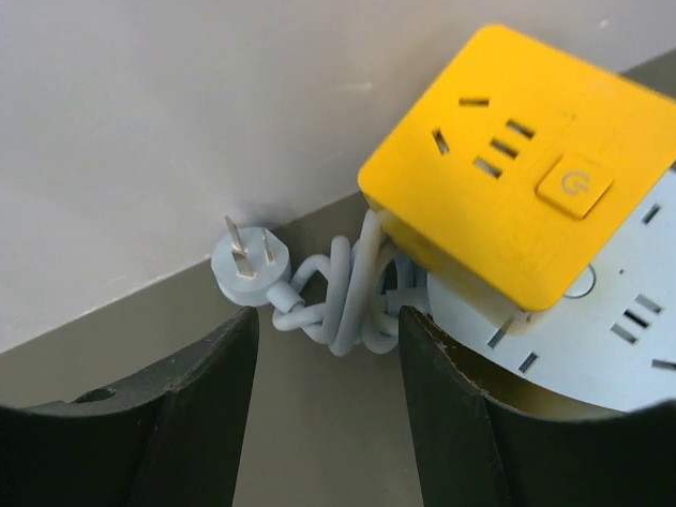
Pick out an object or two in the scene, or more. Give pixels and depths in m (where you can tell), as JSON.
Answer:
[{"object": "round pale blue socket", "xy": [606, 340]}, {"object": "loose plug", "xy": [248, 265], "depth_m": 0.199}, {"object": "yellow cube plug", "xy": [510, 158], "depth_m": 0.106}]

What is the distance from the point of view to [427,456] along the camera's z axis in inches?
4.07

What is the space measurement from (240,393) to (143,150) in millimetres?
89

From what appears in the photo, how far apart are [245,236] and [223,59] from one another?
9.8 cm

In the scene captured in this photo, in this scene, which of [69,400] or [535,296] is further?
[69,400]

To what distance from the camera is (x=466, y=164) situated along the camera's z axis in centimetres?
11.0

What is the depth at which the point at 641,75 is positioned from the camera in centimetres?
18.4

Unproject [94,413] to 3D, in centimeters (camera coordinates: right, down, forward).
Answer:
(-3.2, 2.1, 5.5)

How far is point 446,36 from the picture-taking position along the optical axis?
13.8 centimetres

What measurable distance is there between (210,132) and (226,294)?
8.3 cm

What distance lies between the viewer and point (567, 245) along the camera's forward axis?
0.096 m

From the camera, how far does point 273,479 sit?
18.7 centimetres

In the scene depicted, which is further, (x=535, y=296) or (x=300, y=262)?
(x=300, y=262)

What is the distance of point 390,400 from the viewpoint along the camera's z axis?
181 mm

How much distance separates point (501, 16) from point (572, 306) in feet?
0.335

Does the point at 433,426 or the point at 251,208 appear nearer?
the point at 433,426

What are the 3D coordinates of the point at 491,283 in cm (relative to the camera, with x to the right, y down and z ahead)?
(3.7, 0.7, 10.1)

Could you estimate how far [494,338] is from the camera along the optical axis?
0.506 ft
